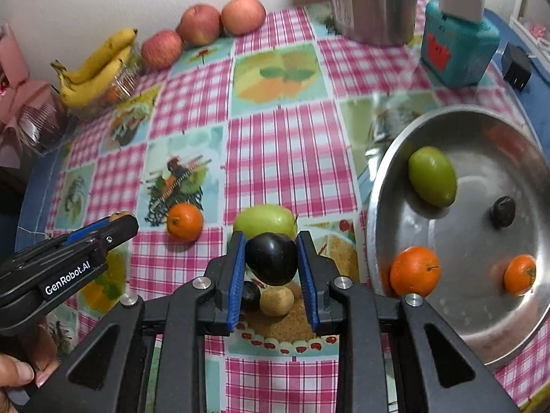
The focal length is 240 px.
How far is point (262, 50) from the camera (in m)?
0.313
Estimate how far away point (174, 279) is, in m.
0.209
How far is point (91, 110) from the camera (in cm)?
37.2
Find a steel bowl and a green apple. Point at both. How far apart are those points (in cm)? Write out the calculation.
Steel bowl: pixel (456, 236), depth: about 15.4 cm
Green apple: pixel (260, 219), depth: about 17.4 cm
Gap across the image: about 17.0 cm
Depth gap = 17.4 - 15.4 = 2.0 cm
Distance = sqrt(gap across the image^2 + depth gap^2) = sqrt(17.0^2 + 2.0^2) = 17.1 cm
